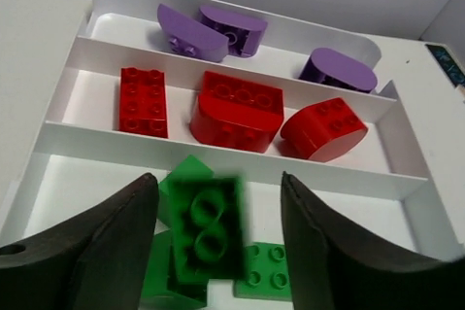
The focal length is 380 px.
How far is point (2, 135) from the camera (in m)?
0.241
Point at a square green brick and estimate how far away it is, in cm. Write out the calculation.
Position in the image: (207, 218)
Opposite edges: (205, 179), (210, 278)
Apparent size = √((210 − 205)² + (278 − 179)²) = 99 px
Real size ≈ 3.6 cm
Distance from the camera = focal length × real size / apparent size = 380 × 3.6 / 99 = 13.8 cm
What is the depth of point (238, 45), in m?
0.346
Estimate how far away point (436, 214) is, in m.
0.263
